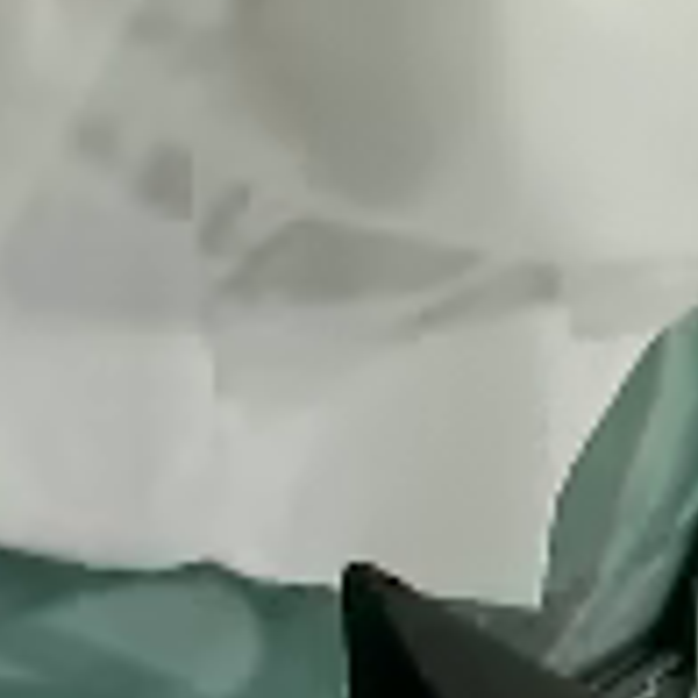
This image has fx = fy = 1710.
Is the point at (89, 281) nearer than 47 cm to the camera or not? Yes
What's the camera's distance to the point at (687, 616) in cm? It's about 78.4 cm away.
how far the point at (89, 281) from the point at (302, 252)
Answer in cm. Around 6.8 cm, point to point.
What is the depth value of the point at (665, 537) in cm? The point at (665, 537) sits about 71.4 cm away.
Compute the depth of the point at (252, 338) in camera coordinates. Answer in cm. 34.3 cm, roughly.
Report the depth value at the point at (174, 231). Answer in cm. About 30.3 cm.
